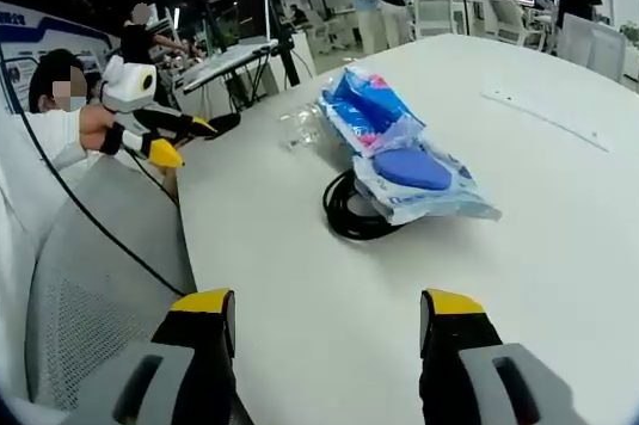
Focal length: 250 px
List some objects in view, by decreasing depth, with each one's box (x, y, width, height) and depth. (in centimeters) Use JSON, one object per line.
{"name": "white office chair", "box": [306, 10, 37, 45], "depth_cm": 437.4}
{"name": "white desk", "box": [173, 39, 105, 55], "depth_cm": 55.8}
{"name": "clear plastic wrapper", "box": [278, 103, 49, 46], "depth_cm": 40.1}
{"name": "black coiled cable", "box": [322, 170, 79, 71], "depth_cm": 29.1}

